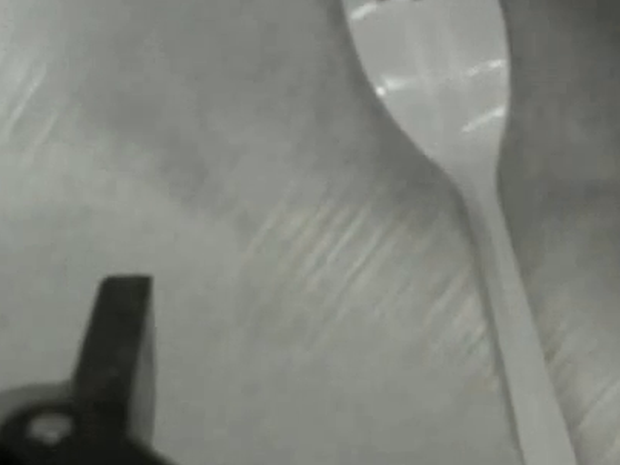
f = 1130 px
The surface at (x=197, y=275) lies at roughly 196 mm from the camera.
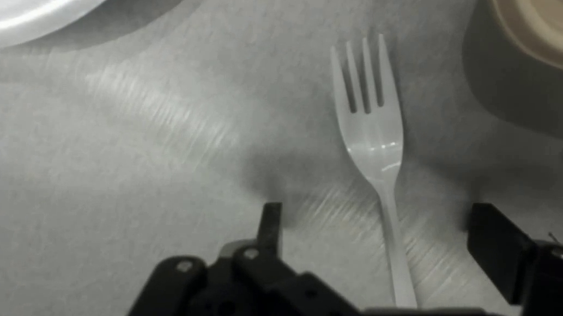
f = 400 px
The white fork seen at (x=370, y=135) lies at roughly 154 mm from the camera.
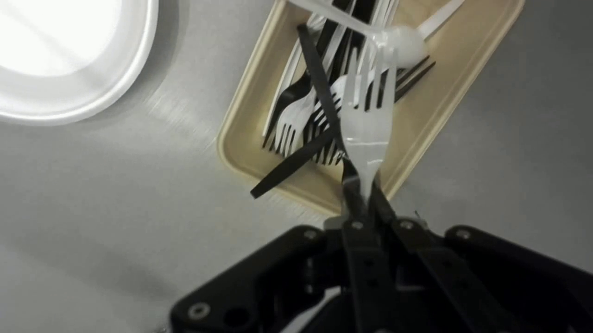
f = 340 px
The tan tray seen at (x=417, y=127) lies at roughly 266 mm from the camera.
